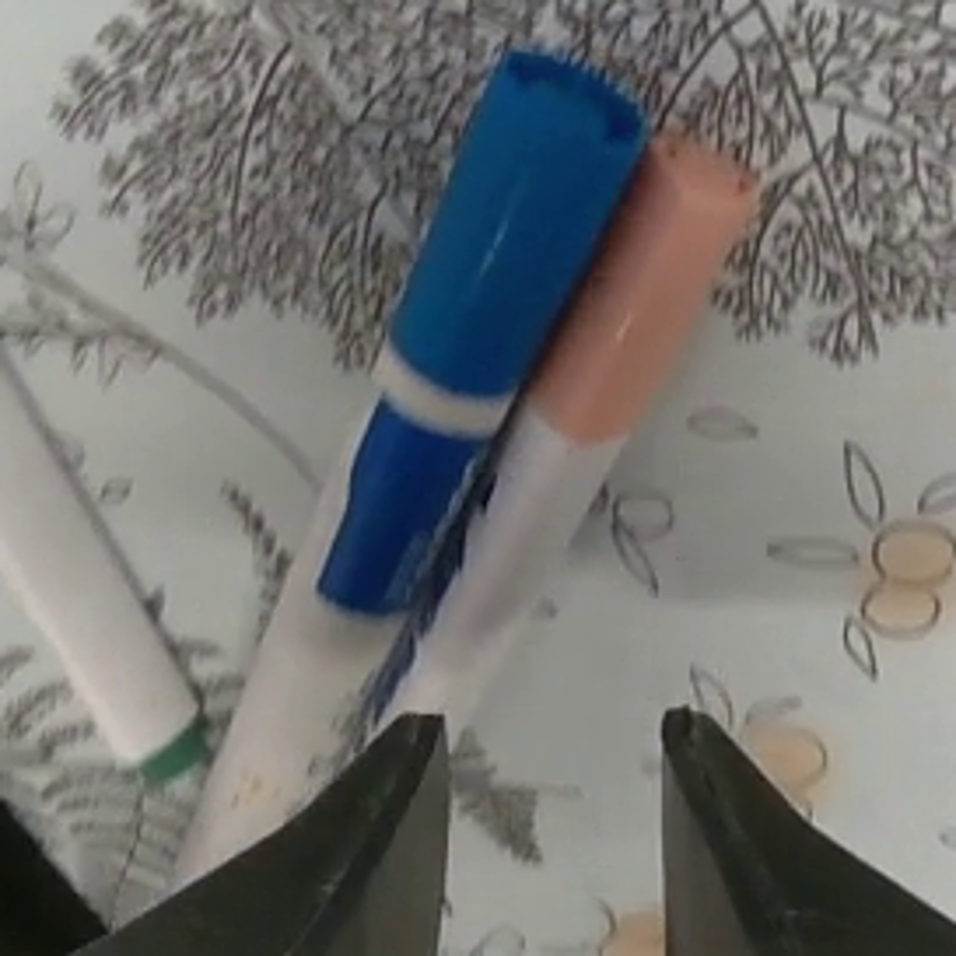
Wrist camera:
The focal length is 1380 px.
Query: What width must the gripper clear to close on the peach cap? Reply in plain English.
Result: To grasp the peach cap, the gripper must open about 11 millimeters.
Query: What's the distance from my viewpoint to the pink highlighter? Reply in plain English.
Result: From the look of it, the pink highlighter is 127 millimeters from the camera.
Query: Work out how long the peach cap is. Reply in plain English.
Result: The maximum extent of the peach cap is roughly 32 millimeters.
Query: Depth estimate for the peach cap, please. Reply in plain English.
Result: The range from the camera to the peach cap is 134 millimeters.
